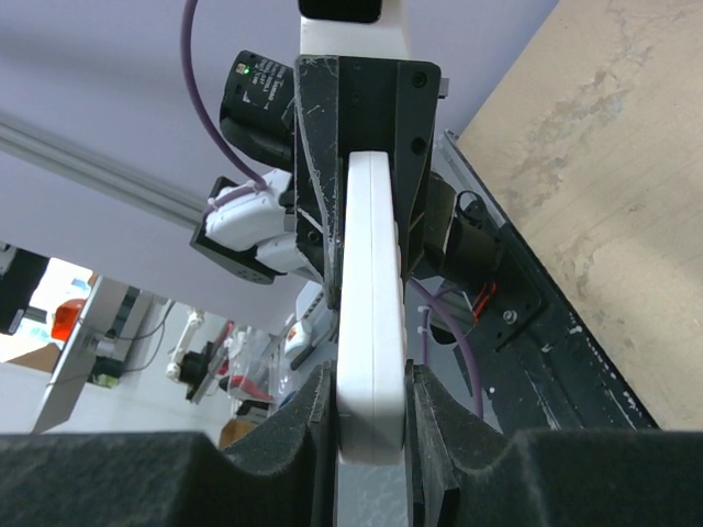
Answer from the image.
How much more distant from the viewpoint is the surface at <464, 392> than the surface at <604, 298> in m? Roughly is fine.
Approx. 0.09 m

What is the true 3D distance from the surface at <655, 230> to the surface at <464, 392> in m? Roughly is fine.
Approx. 0.23 m

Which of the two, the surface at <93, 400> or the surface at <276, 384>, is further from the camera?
The surface at <93, 400>

